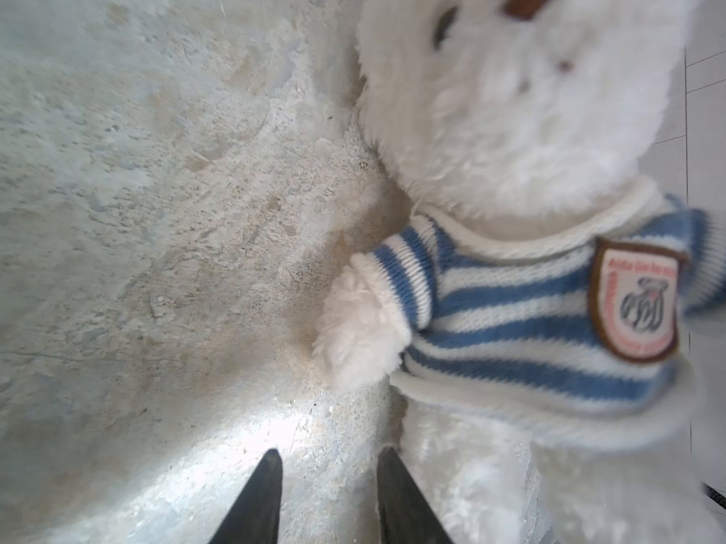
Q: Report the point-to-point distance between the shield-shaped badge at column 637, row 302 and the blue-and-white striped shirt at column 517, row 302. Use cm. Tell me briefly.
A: approx 3.3 centimetres
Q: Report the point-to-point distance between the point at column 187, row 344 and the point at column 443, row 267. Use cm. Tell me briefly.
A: approx 10.7 centimetres
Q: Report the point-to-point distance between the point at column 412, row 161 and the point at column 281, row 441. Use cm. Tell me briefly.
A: approx 13.4 centimetres
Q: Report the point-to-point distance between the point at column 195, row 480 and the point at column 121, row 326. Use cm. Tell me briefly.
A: approx 6.3 centimetres
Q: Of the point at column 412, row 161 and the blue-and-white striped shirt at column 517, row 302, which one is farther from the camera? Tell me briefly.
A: The point at column 412, row 161 is more distant.
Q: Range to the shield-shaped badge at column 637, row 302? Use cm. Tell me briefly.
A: 10.8 centimetres, roughly.
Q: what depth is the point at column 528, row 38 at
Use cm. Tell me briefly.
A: Around 9.3 centimetres.
